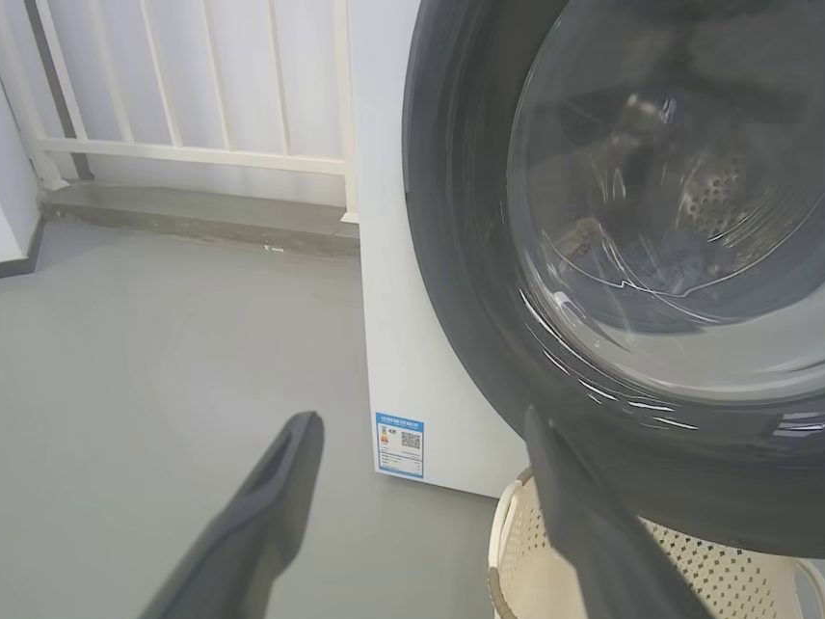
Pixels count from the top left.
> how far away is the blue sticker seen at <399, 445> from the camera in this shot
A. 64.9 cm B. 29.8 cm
A
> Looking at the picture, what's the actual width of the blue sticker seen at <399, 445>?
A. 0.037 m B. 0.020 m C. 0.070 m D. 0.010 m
C
